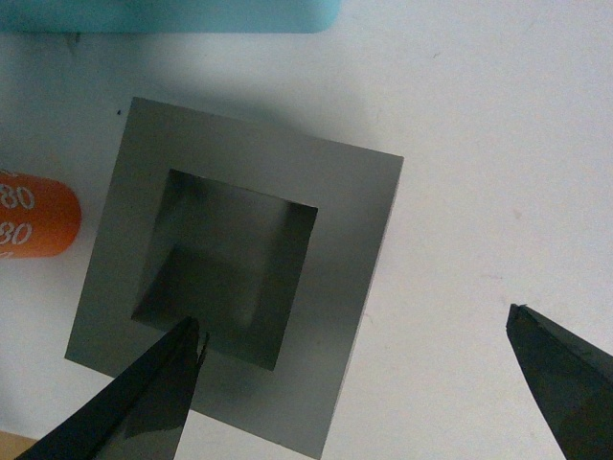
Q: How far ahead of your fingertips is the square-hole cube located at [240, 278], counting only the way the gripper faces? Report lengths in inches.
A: Counting only the direction the gripper points, the square-hole cube located at [240, 278] is ahead of the jaw tips by 1.2 in.
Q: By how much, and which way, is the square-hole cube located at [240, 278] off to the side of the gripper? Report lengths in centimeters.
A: The left/right gap between the gripper fingers and the square-hole cube located at [240, 278] measures 3.1 cm to the left.
